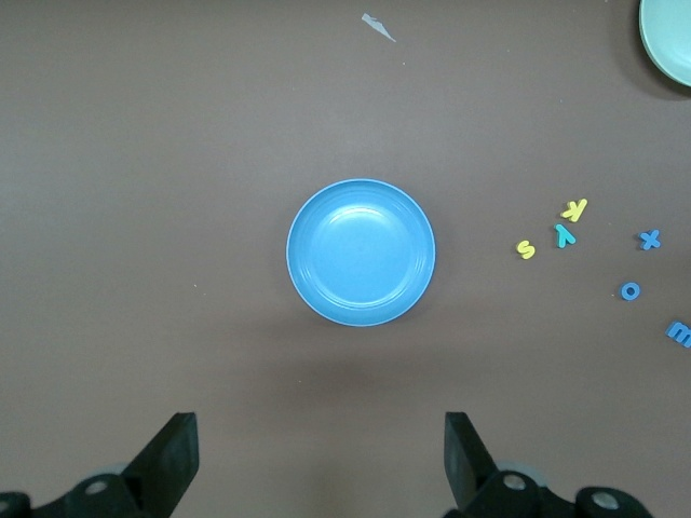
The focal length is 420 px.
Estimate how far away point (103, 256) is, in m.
0.586
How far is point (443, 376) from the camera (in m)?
0.593
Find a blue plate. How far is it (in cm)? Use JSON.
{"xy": [360, 251], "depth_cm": 56.8}
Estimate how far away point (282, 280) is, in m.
0.584
